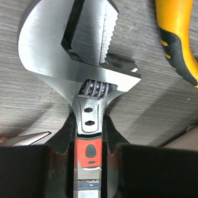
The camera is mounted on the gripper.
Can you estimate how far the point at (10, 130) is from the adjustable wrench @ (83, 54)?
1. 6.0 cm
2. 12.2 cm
2

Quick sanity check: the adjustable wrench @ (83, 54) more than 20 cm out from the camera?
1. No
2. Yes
1

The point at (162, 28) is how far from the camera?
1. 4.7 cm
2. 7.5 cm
2

